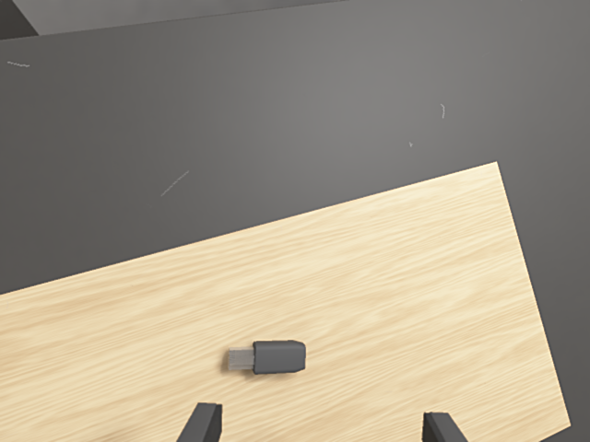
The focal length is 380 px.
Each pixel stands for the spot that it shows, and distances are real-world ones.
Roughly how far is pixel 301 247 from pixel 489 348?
0.525 ft

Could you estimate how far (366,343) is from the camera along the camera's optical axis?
25.7cm

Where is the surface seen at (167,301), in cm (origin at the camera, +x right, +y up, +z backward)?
(-7.7, -4.9, -22.9)

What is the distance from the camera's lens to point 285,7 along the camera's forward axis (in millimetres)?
261

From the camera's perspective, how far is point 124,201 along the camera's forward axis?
0.749 ft

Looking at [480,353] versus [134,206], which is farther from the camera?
[480,353]

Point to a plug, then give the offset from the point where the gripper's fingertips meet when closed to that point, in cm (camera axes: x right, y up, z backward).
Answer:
(269, 356), offset (-2.6, -0.4, -8.1)

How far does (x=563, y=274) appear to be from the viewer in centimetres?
29.9

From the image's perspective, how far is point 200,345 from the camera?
9.13 inches

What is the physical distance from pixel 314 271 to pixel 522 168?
18.7 cm

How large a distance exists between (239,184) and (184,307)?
83 millimetres

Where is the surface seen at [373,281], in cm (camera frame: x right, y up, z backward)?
(5.4, -4.2, -26.1)

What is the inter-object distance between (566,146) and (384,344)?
8.71 inches

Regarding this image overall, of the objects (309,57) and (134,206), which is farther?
(309,57)

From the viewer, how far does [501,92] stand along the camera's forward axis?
0.976 feet

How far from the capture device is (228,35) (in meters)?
0.250

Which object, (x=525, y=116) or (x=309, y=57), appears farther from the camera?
(x=525, y=116)

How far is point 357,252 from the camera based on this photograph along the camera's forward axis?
0.853 feet
